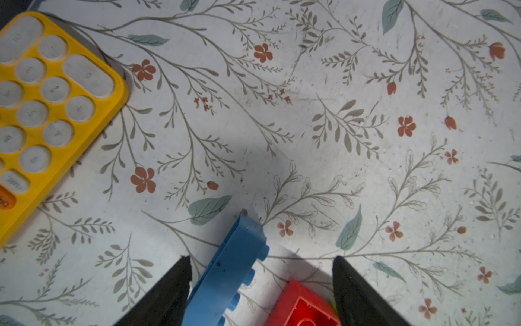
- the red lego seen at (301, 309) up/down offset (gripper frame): down by 4.7 cm
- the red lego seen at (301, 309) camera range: 12.0 cm
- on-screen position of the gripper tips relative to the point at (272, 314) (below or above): above
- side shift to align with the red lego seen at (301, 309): right by 2.7 cm
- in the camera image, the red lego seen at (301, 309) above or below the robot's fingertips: below
